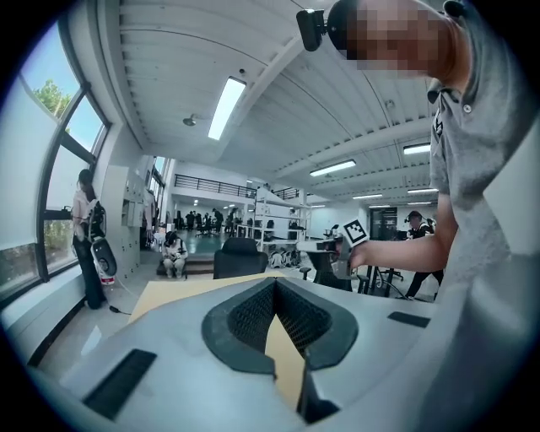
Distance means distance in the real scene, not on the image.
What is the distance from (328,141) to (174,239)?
3.538m

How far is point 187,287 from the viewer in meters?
0.680

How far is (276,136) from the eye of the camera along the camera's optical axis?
2.302 metres

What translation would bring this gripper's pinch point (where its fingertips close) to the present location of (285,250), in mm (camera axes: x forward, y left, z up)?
(3599, -338, -1003)

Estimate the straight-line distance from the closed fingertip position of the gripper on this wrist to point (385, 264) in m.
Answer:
0.332

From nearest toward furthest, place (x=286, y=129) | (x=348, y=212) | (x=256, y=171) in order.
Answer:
(x=286, y=129), (x=256, y=171), (x=348, y=212)

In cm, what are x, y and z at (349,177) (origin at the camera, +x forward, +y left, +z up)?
(383.3, -255.1, 126.2)

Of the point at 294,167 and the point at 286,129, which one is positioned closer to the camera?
the point at 286,129

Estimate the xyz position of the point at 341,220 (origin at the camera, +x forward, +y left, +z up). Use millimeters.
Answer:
(4665, -2647, -226)

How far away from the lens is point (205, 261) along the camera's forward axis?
8.989 feet

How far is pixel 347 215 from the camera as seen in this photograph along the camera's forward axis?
456.4cm

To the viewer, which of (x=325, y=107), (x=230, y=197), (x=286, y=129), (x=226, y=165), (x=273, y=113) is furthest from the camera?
(x=230, y=197)

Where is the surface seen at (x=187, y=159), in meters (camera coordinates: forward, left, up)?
(2.675, 2.155, 1.379)

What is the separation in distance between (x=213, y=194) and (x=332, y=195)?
527.5 cm

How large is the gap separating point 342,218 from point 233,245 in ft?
15.196

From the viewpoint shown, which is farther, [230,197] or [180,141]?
[230,197]

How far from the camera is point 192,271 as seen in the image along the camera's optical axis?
7.638 feet

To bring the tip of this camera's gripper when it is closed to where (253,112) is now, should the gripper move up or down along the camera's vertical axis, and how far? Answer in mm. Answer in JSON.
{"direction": "up", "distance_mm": 1701}

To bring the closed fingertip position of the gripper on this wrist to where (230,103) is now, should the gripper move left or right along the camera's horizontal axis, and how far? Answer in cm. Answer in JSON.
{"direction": "left", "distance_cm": 51.5}

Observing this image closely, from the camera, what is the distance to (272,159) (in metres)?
3.226

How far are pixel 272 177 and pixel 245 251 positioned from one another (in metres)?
3.362

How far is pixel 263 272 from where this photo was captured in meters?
1.146

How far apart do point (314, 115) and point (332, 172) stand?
231.7 centimetres

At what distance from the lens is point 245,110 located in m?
1.449

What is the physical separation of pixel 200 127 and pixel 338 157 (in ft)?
10.147

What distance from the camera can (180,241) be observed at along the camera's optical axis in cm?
213.4

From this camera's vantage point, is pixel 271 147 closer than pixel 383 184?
Yes
